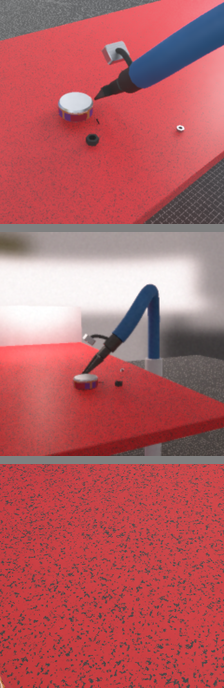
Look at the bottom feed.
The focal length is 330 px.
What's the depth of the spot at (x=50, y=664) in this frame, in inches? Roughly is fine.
6 inches
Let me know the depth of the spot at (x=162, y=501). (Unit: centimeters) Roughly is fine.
22 centimeters
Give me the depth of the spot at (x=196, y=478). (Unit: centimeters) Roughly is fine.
24 centimeters
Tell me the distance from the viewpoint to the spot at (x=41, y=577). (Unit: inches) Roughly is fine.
7 inches
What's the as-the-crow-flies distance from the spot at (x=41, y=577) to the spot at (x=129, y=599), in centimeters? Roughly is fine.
5 centimeters
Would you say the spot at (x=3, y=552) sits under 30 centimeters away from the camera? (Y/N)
Y
